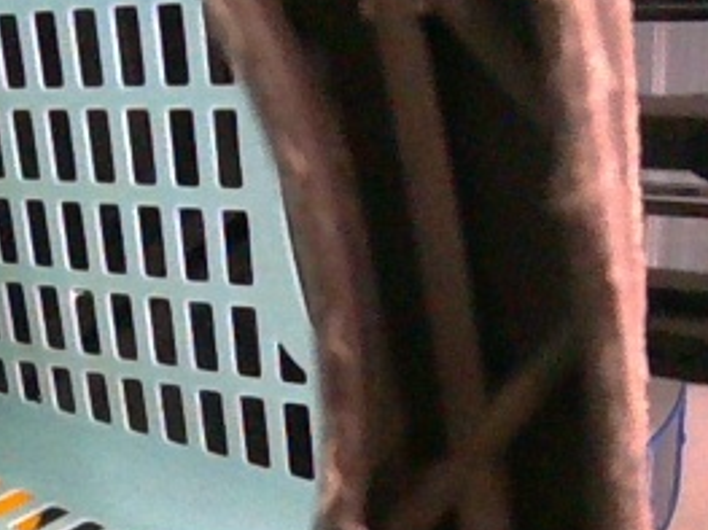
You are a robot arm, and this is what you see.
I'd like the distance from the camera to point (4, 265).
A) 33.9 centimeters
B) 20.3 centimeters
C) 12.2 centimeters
A) 33.9 centimeters
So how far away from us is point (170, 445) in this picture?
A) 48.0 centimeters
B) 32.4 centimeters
B) 32.4 centimeters
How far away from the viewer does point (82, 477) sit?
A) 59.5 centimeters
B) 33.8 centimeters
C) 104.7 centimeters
B) 33.8 centimeters
